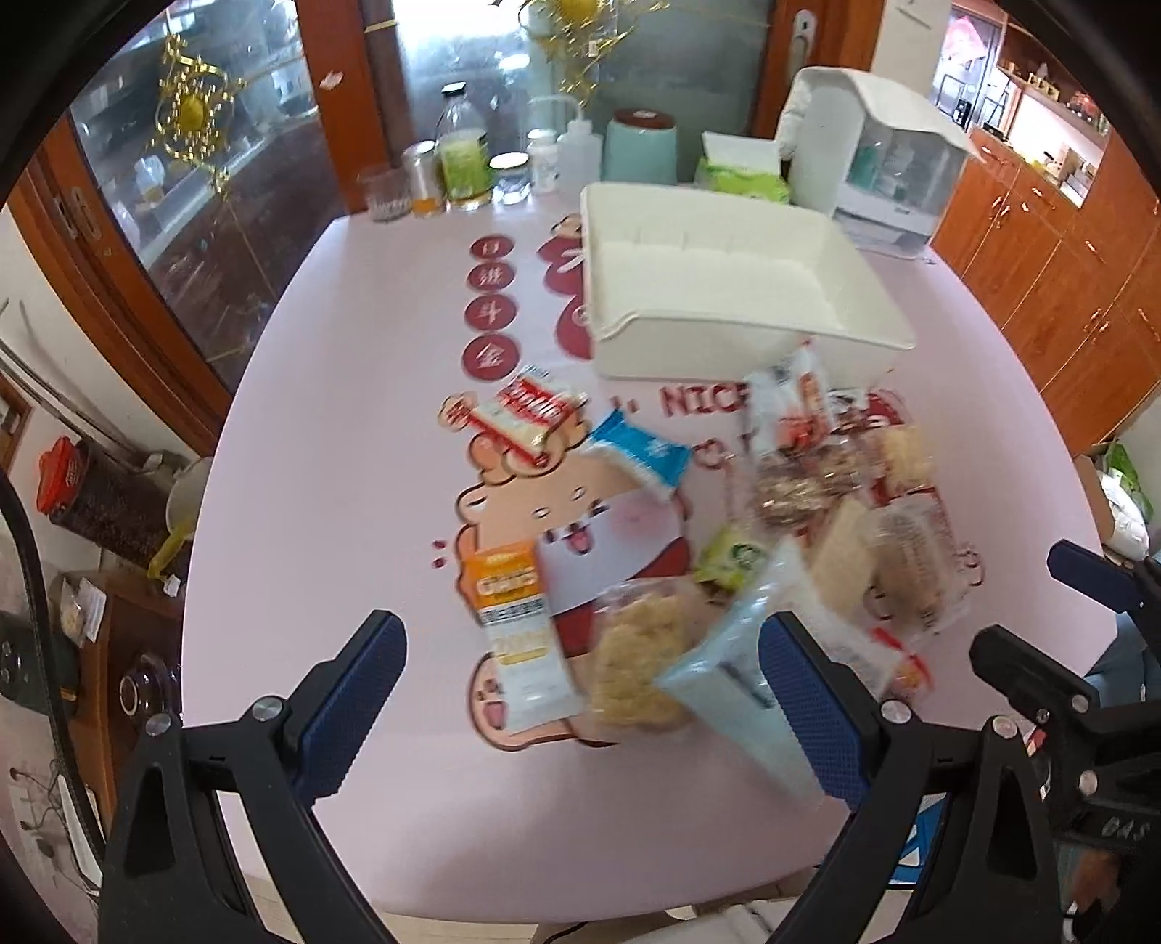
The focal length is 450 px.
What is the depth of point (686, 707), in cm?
24.4
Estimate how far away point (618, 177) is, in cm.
51.9
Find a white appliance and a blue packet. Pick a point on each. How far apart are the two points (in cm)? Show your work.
White appliance: at (889, 178), depth ~ 40.9 cm
Blue packet: at (654, 460), depth ~ 32.3 cm
Difference across the image ~ 59.2 cm
Depth difference = 40.9 - 32.3 = 8.6 cm
Distance = sqrt(difference across the image**2 + depth difference**2) = sqrt(59.2**2 + 8.6**2) = 59.8 cm
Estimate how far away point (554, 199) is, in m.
0.55
